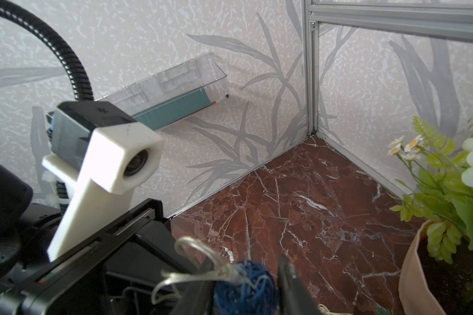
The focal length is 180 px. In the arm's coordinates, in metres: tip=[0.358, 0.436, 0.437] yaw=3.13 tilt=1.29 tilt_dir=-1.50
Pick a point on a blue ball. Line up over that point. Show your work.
Blue ball: at (245, 287)
Going straight down, the gripper lands at: (245, 262)
Error right in the image: about 0.003 m
Error up in the image: about -0.013 m
Image right, in the arm's axes = (cos(yaw), sin(yaw)) = (cos(3.13), sin(3.13)) = (-1.000, 0.012)
Image up, in the arm's axes = (-sin(yaw), cos(yaw)) = (-0.012, -1.000)
Move = error right * image right + error up * image up = 0.003 * (-1.000, 0.012) + (-0.013) * (-0.012, -1.000) = (-0.003, 0.013) m
Goal = tip + move = (0.358, 0.436) + (-0.003, 0.013) = (0.355, 0.449) m
Distance to move = sqrt((-0.003)^2 + 0.013^2) = 0.013 m
Lined up to begin with (within 0.02 m)? 0.013 < 0.02, so yes
